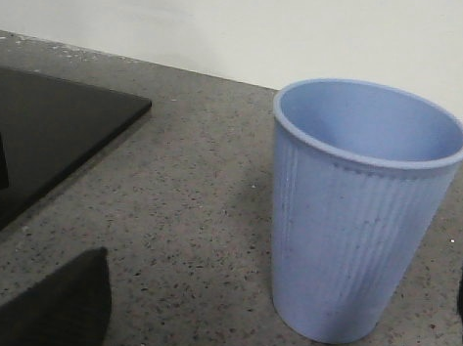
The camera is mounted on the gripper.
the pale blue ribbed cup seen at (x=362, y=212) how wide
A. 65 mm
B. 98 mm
A. 65 mm
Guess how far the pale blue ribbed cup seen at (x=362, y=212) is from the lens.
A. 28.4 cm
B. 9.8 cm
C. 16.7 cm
C. 16.7 cm
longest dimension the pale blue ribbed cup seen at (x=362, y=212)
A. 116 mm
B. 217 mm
A. 116 mm
